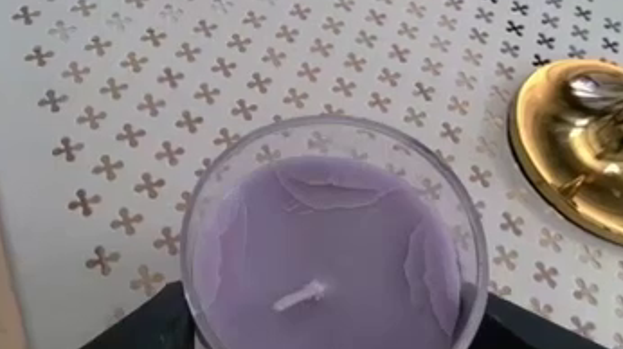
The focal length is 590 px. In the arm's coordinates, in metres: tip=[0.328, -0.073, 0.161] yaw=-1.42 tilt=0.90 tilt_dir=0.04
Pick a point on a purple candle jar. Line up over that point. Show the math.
Purple candle jar: at (334, 283)
Where the gripper would land: (334, 306)
Gap right in the picture ≈ -0.002 m
Gap up in the picture ≈ 0.000 m
Picture right, in the arm's axes = (cos(yaw), sin(yaw)) = (cos(-1.42), sin(-1.42)) = (0.150, -0.989)
Picture up, in the arm's axes = (-sin(yaw), cos(yaw)) = (0.989, 0.150)
Move = gap right × picture right + gap up × picture up = -0.002 × (0.150, -0.989) + 0.000 × (0.989, 0.150) = (0.000, 0.002) m
Goal = tip + move = (0.328, -0.073) + (0.000, 0.002) = (0.328, -0.071) m
Distance to move = √(0.000² + 0.002²) = 0.002 m
Lined up before moving (within 0.02 m)? 0.002 < 0.02, so yes
